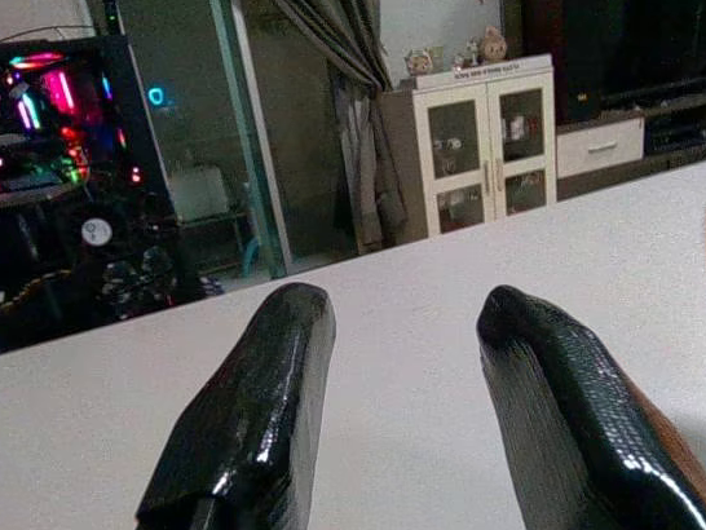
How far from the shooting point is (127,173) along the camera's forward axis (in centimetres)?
111.7

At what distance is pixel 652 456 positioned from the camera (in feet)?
0.188

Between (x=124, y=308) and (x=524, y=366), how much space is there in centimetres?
96.6

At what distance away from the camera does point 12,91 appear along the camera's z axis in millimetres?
1072

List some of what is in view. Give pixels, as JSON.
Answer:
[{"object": "computer case", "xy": [25, 120]}, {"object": "white cabinet", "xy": [485, 142]}]

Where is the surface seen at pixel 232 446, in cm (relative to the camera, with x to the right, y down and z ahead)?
(-1.4, 2.1, 6.1)

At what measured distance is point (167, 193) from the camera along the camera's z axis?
1144 millimetres

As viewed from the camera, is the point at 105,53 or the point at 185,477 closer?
the point at 185,477

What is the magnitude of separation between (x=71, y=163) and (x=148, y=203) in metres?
0.202

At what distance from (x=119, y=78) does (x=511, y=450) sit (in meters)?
1.145

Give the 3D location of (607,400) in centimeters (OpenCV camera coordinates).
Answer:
(3.1, 1.6, 6.3)

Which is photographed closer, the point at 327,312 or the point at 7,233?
the point at 327,312

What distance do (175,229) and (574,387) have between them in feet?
3.495

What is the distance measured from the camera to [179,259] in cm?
93.5

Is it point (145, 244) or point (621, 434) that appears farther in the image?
point (145, 244)

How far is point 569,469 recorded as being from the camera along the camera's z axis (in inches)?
2.49

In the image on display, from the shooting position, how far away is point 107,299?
3.083ft

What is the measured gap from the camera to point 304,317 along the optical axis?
0.084 m
